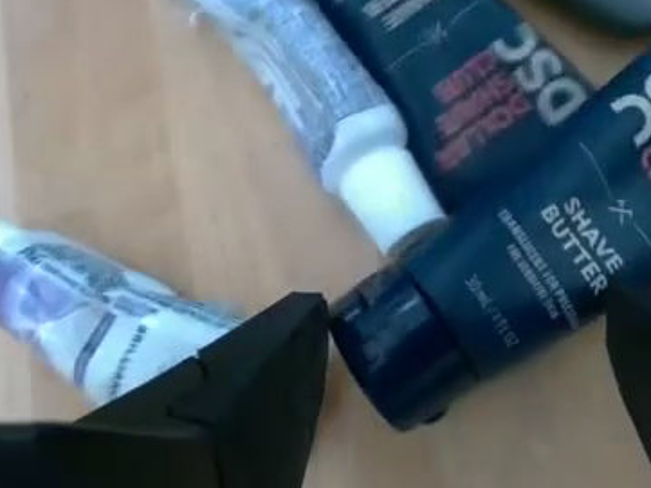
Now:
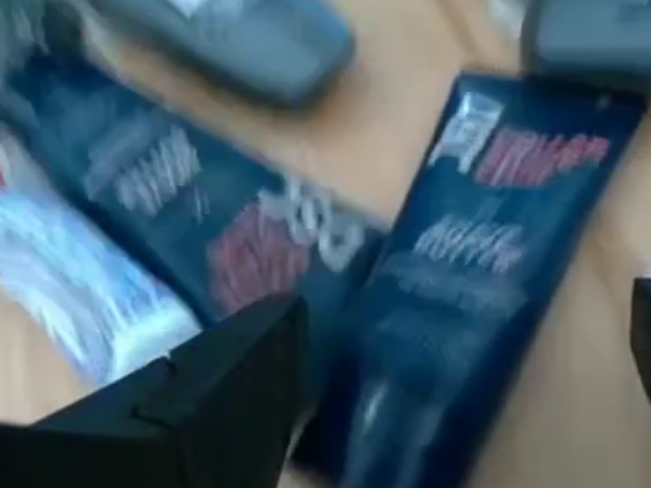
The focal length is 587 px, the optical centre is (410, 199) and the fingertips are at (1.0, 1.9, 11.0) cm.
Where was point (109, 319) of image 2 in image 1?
[330, 98]
